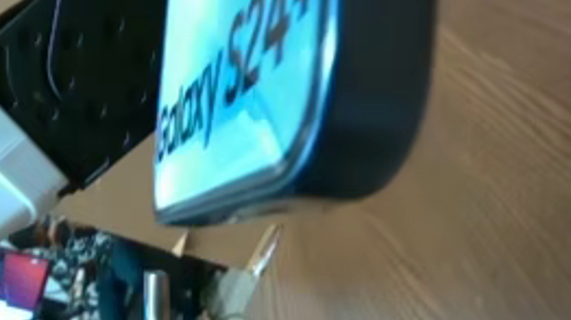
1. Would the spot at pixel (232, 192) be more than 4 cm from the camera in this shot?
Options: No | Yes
Yes
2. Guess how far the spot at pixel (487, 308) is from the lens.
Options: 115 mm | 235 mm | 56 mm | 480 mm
480 mm
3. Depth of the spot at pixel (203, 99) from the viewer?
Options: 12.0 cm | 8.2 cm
8.2 cm
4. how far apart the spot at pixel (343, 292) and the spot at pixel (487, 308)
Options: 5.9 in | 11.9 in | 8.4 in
8.4 in
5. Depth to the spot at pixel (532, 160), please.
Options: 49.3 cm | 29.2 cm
49.3 cm
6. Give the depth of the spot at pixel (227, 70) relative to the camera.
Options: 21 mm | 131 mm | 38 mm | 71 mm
71 mm
